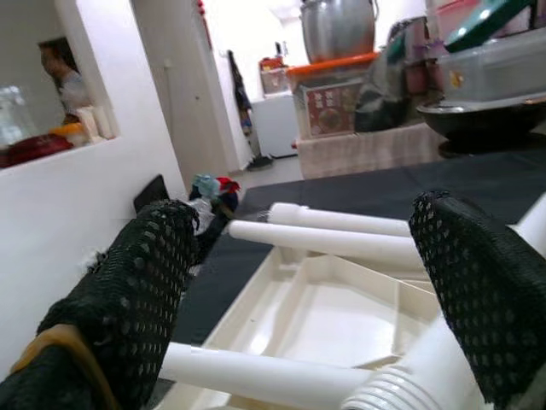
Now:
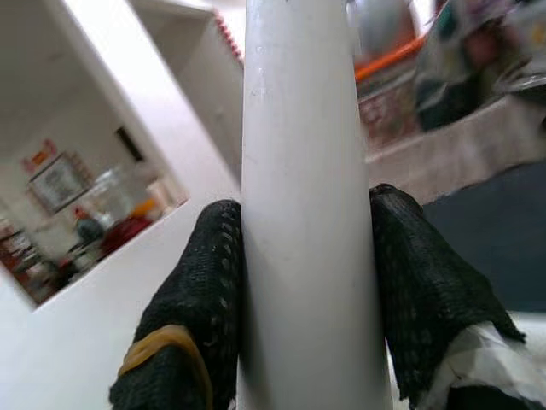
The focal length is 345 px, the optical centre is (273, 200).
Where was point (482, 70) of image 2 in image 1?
[412, 96]
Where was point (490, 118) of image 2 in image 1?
[406, 135]
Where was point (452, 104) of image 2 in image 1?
[383, 116]
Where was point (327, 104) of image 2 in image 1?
out of view
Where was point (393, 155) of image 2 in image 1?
[327, 144]
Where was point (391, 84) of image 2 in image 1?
[342, 83]
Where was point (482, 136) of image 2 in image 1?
[397, 148]
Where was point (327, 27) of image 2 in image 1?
out of view
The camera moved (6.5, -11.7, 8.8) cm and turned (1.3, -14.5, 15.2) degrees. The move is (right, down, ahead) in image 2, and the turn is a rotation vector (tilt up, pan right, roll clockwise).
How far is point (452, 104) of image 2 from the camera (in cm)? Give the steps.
Match in image 1: (383, 116)
Lens distortion: small
With the camera's turn undone = (383, 116) rotated by (-1.3, 14.5, -15.2) degrees = (458, 74)
Disparity in y = 74 − 104 = -30 px
Pixels from centre = 74 − 200 = -126 px
Depth = (focal length × move down − pixels from centre × move ahead) ÷ disparity = (345 × (-11.7) − (-126) × 8.8) ÷ (-30) = (-4036.5 − (-1108.8)) ÷ (-30) = -2927.7 ÷ (-30) = 97.6 cm
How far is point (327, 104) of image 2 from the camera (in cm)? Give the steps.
Match in image 1: out of view, so can't triangulate
Depth by eye ≈ 8.0 cm
